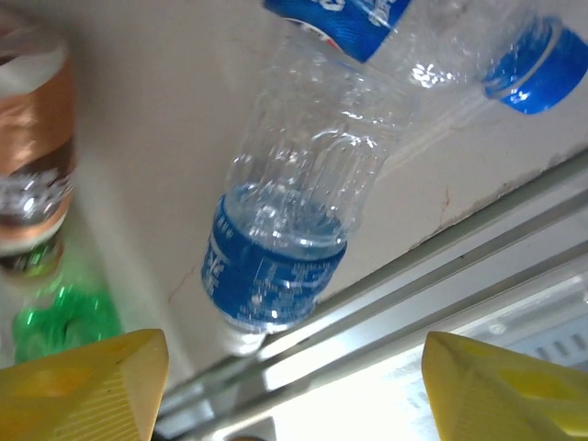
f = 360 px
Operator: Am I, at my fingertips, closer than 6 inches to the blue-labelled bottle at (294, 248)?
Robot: Yes
